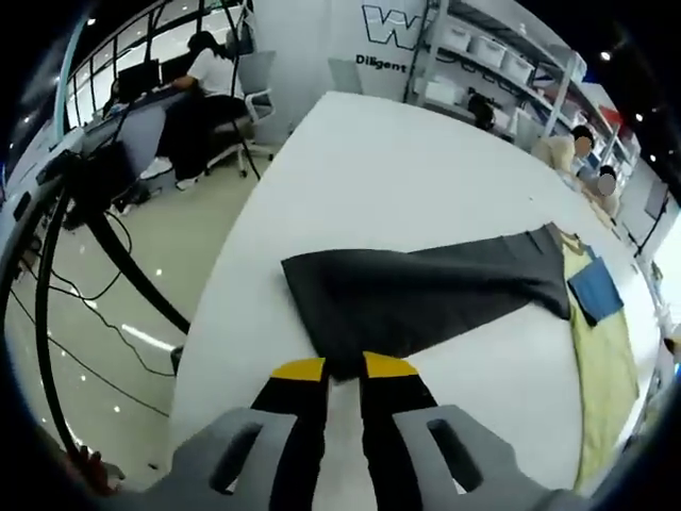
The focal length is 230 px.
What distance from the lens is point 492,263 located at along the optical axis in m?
0.199

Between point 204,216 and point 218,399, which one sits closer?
point 218,399

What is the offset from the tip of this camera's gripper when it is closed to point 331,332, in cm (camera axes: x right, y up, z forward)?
(-0.6, 0.2, 1.2)

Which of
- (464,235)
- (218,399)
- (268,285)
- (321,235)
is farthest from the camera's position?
(464,235)

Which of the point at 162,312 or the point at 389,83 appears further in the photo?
the point at 389,83

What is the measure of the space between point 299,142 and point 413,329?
31.3 centimetres

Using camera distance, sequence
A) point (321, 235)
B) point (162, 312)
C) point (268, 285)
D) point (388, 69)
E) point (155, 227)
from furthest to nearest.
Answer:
point (388, 69), point (155, 227), point (162, 312), point (321, 235), point (268, 285)

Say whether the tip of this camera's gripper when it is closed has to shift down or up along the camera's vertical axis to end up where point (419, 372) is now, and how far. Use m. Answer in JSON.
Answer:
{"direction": "down", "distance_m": 0.026}

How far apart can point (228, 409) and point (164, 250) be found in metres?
1.379

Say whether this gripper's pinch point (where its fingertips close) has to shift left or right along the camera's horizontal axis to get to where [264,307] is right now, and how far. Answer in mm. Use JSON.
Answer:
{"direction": "left", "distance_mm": 53}

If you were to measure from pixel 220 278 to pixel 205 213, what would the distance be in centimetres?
139.9

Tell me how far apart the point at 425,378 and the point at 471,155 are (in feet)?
1.598

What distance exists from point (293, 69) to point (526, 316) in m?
2.275

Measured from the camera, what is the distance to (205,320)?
13.0 cm

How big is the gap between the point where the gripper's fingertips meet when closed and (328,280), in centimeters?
4.8

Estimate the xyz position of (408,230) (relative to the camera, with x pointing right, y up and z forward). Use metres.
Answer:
(0.060, 0.024, 0.213)

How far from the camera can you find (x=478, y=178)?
1.107 feet

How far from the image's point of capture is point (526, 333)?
0.151 metres

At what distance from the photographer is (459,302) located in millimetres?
163

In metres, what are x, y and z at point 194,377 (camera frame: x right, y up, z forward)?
(-0.095, -0.077, 0.103)

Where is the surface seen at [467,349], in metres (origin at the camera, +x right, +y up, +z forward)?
(0.091, -0.070, 0.140)

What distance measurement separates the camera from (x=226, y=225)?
47.72 inches

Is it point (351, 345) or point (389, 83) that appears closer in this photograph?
point (351, 345)

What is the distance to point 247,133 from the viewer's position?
5.496 ft

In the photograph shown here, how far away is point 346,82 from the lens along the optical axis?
1.324 m

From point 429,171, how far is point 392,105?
48.6 centimetres

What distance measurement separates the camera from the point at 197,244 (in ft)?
3.588
